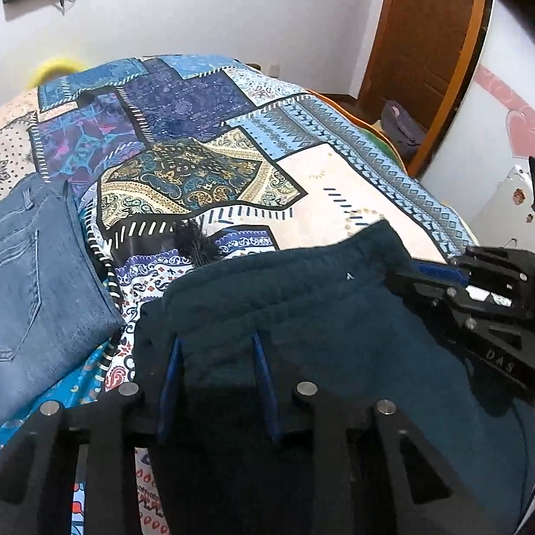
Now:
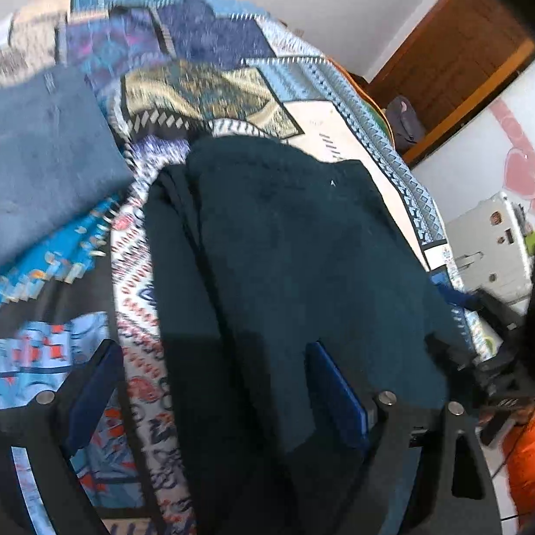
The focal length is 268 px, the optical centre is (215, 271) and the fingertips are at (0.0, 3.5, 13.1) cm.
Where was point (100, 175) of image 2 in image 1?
[83, 324]
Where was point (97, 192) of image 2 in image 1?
[84, 343]
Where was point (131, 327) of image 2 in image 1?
[140, 493]
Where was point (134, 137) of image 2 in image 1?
[117, 257]
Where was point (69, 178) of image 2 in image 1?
[54, 329]
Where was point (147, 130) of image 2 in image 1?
[128, 246]
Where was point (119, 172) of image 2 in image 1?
[102, 319]
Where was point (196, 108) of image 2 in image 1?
[179, 202]
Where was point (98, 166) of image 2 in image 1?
[79, 314]
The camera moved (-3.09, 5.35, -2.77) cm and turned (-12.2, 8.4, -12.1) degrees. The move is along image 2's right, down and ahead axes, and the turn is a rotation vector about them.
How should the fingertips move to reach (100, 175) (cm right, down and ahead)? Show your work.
In image 1: (83, 324)
Lens distortion: significant, but it mostly cancels in the depth
With the camera's turn undone = (83, 324) rotated by (12.2, -8.4, 12.1) degrees = (29, 233)
Disparity in x = 29 - 100 = -71 px
Pixels from centre = 29 - 215 = -186 px
Depth = (focal length · move right - pixels from centre · move ahead) / disparity = (268 · (-3.09) - (-186) · (-2.77)) / (-71) = (-828.12 - 515.22) / (-71) = -1343.34 / (-71) = 18.9 cm
Right of the camera ≈ -9.1 cm
Down from the camera ≈ -7.6 cm
Offset = (right, down, depth) - fingertips = (-9.1, -7.6, 18.9) - (0.0, 3.5, 13.1) = (-9.1, -11.1, 5.8) cm
Between the fingers? no
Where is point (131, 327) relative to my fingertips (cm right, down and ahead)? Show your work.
In image 1: (140, 493)
Lens distortion: too large to triangulate
Depth ≈ 14.5 cm
Right of the camera ≈ -4.8 cm
Down from the camera ≈ 3.2 cm
Offset = (right, down, depth) - fingertips = (-4.8, 3.2, 14.5) - (0.0, 3.5, 13.1) = (-4.8, -0.3, 1.4) cm
Between the fingers? no
